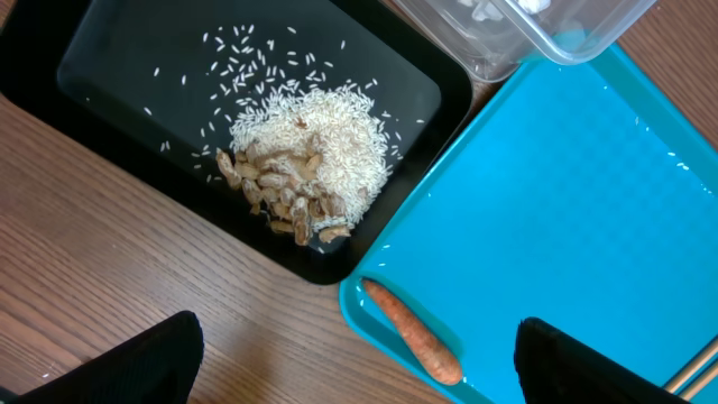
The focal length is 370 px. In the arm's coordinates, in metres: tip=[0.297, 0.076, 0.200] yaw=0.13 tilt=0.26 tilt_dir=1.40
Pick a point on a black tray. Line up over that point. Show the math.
Black tray: at (85, 48)
Spot straight below the gripper: (339, 194)
Error right in the picture ~ -0.183 m
Error up in the picture ~ 0.106 m
Picture right, in the arm's axes = (cos(yaw), sin(yaw)) = (cos(0.13), sin(0.13)) = (0.992, 0.130)
Picture up, in the arm's axes = (-sin(yaw), cos(yaw)) = (-0.130, 0.992)
Move = error right * picture right + error up * picture up = -0.183 * (0.992, 0.130) + 0.106 * (-0.130, 0.992) = (-0.195, 0.081) m
Goal = tip + move = (0.297, 0.076) + (-0.195, 0.081) = (0.102, 0.157) m
Distance to move = sqrt((-0.195)**2 + 0.081**2) = 0.211 m
Already lined up (within 0.02 m)? 0.211 >= 0.02, so no
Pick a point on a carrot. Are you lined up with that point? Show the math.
Carrot: at (438, 359)
Spot straight below the gripper: (339, 194)
Error right in the picture ~ 0.083 m
Error up in the picture ~ -0.139 m
Picture right, in the arm's axes = (cos(yaw), sin(yaw)) = (cos(0.13), sin(0.13)) = (0.992, 0.130)
Picture up, in the arm's axes = (-sin(yaw), cos(yaw)) = (-0.130, 0.992)
Move = error right * picture right + error up * picture up = 0.083 * (0.992, 0.130) + (-0.139) * (-0.130, 0.992) = (0.100, -0.127) m
Goal = tip + move = (0.297, 0.076) + (0.100, -0.127) = (0.397, -0.051) m
Distance to move = sqrt(0.100**2 + (-0.127)**2) = 0.162 m
Lined up (within 0.02 m)? 0.162 >= 0.02, so no
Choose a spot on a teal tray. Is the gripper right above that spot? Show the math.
Teal tray: at (552, 228)
Spot straight below the gripper: (339, 194)
Error right in the picture ~ 0.185 m
Error up in the picture ~ -0.031 m
Picture right, in the arm's axes = (cos(yaw), sin(yaw)) = (cos(0.13), sin(0.13)) = (0.992, 0.130)
Picture up, in the arm's axes = (-sin(yaw), cos(yaw)) = (-0.130, 0.992)
Move = error right * picture right + error up * picture up = 0.185 * (0.992, 0.130) + (-0.031) * (-0.130, 0.992) = (0.188, -0.007) m
Goal = tip + move = (0.297, 0.076) + (0.188, -0.007) = (0.485, 0.069) m
Distance to move = sqrt(0.188**2 + (-0.007)**2) = 0.188 m
Lined up (within 0.02 m)? 0.188 >= 0.02, so no
